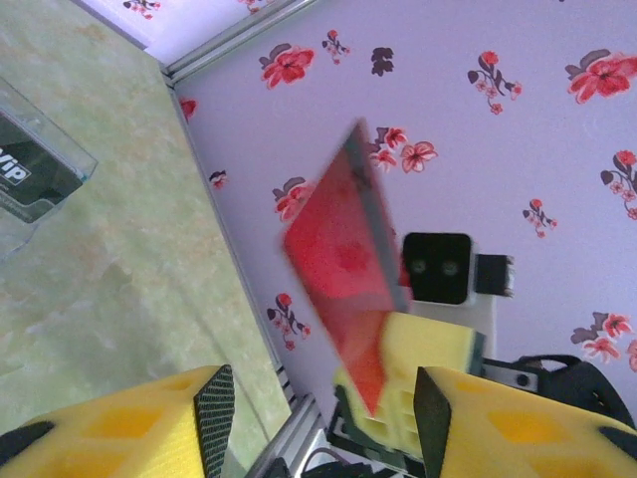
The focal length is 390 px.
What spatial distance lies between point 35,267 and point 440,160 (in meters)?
0.636

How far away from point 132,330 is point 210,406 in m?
0.387

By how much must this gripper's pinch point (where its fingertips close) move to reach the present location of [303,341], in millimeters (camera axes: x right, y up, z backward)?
(-32, -177, -697)

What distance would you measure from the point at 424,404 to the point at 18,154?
314mm

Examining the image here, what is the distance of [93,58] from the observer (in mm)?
556

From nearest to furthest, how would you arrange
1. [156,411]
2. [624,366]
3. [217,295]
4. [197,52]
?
[156,411], [217,295], [624,366], [197,52]

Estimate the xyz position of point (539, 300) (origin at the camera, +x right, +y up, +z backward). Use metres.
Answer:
(0.393, -0.109, -0.689)

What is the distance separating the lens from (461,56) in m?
0.715

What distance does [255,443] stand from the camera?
542mm

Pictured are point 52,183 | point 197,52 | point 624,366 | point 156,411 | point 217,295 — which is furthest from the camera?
point 197,52

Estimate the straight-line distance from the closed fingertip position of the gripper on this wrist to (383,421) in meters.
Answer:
0.074

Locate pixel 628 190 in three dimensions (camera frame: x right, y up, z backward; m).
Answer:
(0.527, 0.082, -0.658)

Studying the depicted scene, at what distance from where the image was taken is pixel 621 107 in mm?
660

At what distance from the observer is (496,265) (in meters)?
0.218

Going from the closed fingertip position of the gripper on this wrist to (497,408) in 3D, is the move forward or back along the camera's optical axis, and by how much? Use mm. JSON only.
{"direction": "back", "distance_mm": 24}

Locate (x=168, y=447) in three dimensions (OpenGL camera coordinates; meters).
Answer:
(-0.023, -0.032, -0.060)

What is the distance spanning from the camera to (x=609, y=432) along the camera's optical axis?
62 mm

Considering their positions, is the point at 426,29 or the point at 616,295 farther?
the point at 426,29

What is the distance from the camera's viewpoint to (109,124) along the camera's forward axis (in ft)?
1.734

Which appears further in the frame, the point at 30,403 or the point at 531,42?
the point at 531,42

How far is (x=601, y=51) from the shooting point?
664mm

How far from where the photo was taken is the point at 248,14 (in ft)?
2.568

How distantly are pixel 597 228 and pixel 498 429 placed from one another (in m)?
0.752

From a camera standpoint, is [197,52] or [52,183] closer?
[52,183]

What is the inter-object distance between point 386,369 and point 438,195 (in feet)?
2.081

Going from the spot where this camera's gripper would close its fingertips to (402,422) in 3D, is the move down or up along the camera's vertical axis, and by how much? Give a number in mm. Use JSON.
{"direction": "down", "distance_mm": 40}

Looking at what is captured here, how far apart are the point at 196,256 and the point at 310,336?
305 mm
